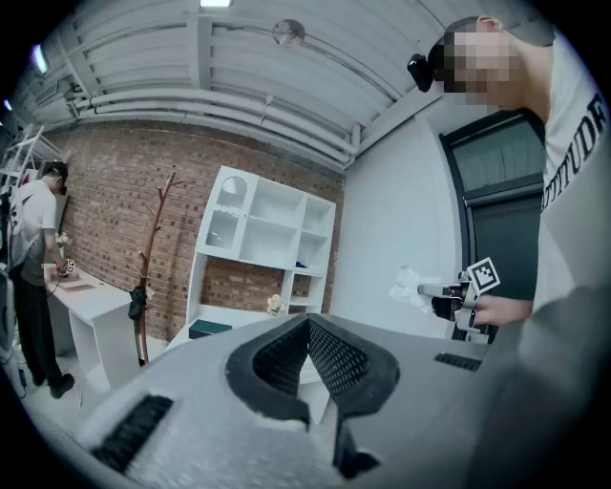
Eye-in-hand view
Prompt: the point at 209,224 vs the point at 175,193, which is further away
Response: From the camera's viewpoint, the farther of the point at 209,224 and the point at 175,193 is the point at 175,193.

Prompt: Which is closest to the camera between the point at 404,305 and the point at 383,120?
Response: From the camera's viewpoint, the closer of the point at 404,305 and the point at 383,120 is the point at 404,305.

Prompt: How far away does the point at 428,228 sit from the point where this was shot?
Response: In camera coordinates, the point at 428,228 has a depth of 79.4 centimeters.

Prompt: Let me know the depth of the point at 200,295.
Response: From the viewpoint of this photo, the point at 200,295 is 104.1 centimeters away.

